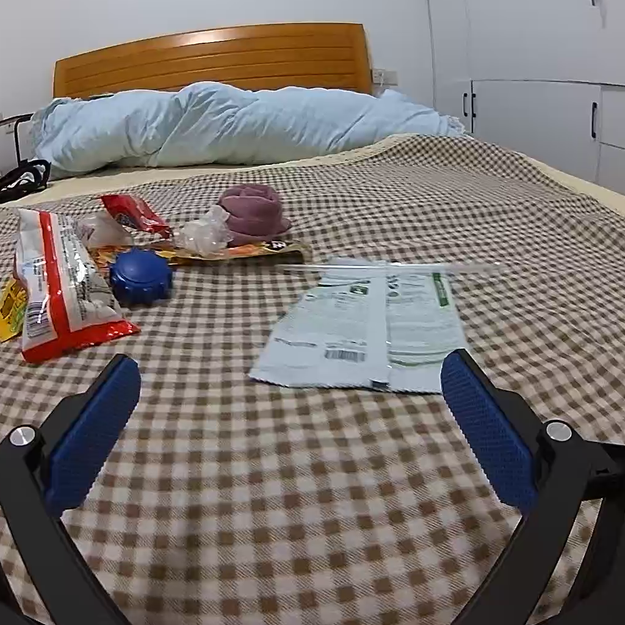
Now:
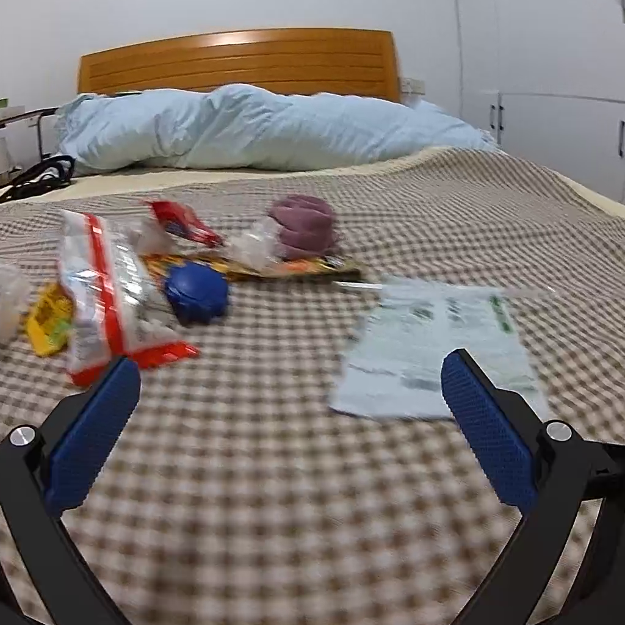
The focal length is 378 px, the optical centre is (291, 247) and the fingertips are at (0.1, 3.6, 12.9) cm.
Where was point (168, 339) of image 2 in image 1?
[110, 318]
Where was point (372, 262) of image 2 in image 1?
[318, 245]
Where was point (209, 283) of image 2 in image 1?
[155, 269]
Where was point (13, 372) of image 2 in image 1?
out of view
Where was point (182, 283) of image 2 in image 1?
[128, 269]
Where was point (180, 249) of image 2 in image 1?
[134, 241]
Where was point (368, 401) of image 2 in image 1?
[289, 371]
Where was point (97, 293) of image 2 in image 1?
[45, 278]
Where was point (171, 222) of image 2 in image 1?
[123, 214]
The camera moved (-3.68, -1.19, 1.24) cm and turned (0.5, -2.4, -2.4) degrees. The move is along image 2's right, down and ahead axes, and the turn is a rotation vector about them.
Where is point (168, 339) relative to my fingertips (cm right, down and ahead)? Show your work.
In image 1: (110, 318)
Lens distortion: too large to triangulate
Depth by eye: about 22.3 cm
Right of the camera: about -7.7 cm
Down from the camera: about 5.8 cm
From the fingertips = (right, down, depth) - fingertips = (-7.7, 5.8, 22.3) - (0.1, 3.6, 12.9) = (-7.8, 2.2, 9.4) cm
Would closing now pinch that exact spot? no
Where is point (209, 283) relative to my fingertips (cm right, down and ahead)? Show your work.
In image 1: (155, 269)
Lens distortion: too large to triangulate
Depth by eye: about 27.6 cm
Right of the camera = (x - centre x) * depth / focal length = (209 - 291) * 27.6 / 378 = -6.0 cm
Down from the camera = (y - centre y) * depth / focal length = (283 - 247) * 27.6 / 378 = 2.6 cm
From the fingertips = (right, down, depth) - fingertips = (-6.0, 2.6, 27.6) - (0.1, 3.6, 12.9) = (-6.1, -1.0, 14.7) cm
Would closing now pinch that exact spot? no
